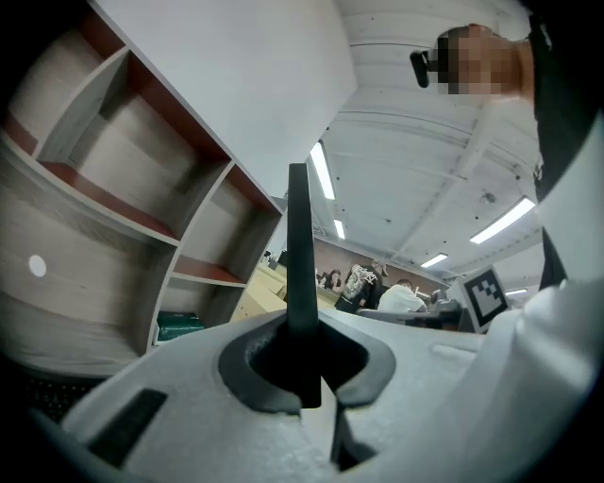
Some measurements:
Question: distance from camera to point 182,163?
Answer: 268 mm

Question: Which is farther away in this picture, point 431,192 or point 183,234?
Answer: point 431,192

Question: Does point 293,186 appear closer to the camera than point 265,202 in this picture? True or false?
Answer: true

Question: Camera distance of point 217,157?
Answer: 276 mm

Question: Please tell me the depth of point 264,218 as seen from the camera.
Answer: 510 mm

